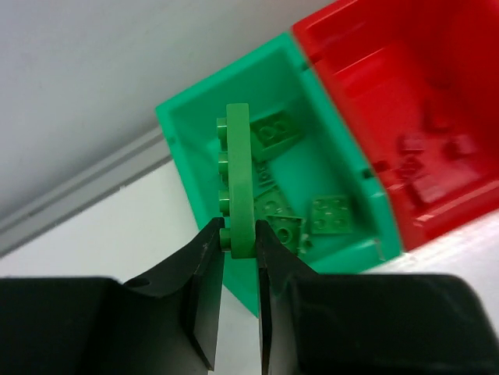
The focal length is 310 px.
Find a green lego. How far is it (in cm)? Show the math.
Pixel: (331, 215)
Edge pixels: (310, 214), (351, 214)
Size in the image = 351 - 310 = 41 px
True size ≈ 3.2 cm
Depth = focal length * true size / size in the image = 310 * 3.2 / 41 = 24.2 cm
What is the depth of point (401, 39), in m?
0.271
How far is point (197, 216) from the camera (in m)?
0.213
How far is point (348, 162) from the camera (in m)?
0.194
